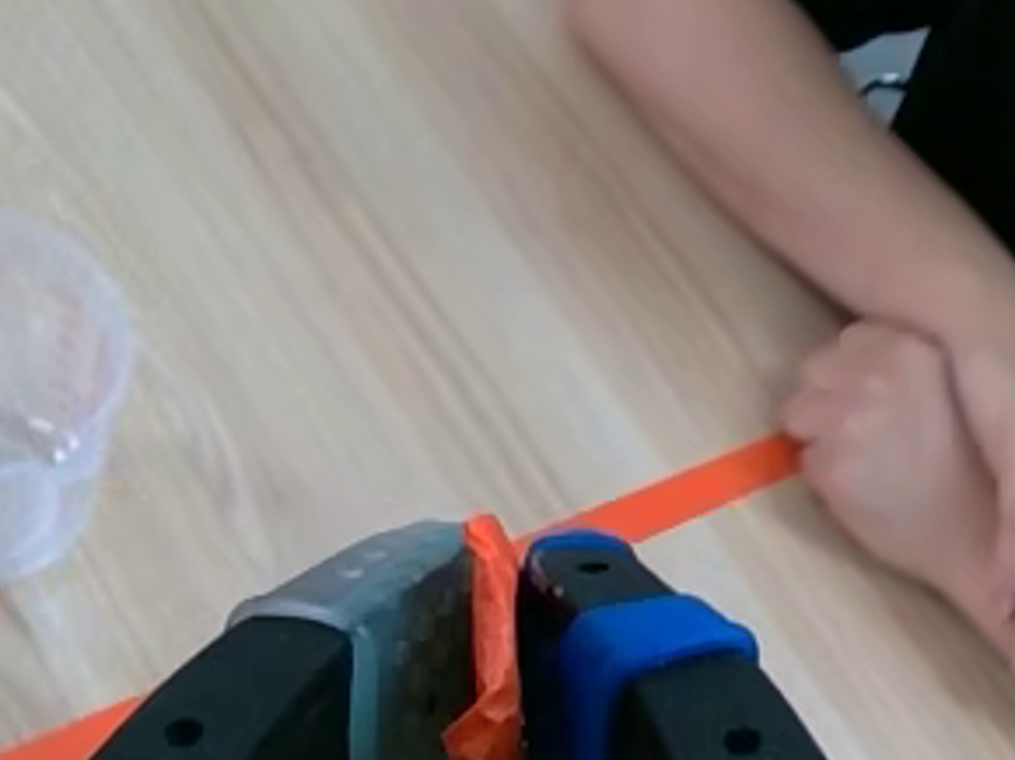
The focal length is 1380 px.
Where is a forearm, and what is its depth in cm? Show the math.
Pixel: (722, 64)
Edges: (732, 210), (864, 105)
Apparent size = √((864 - 732)² + (210 - 105)²) = 169 px
True size ≈ 7.3 cm
Depth = focal length × true size / apparent size = 1380 × 7.3 / 169 = 59.6 cm
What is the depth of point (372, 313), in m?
0.541
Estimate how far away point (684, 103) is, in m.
0.611
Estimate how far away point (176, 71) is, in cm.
56.6
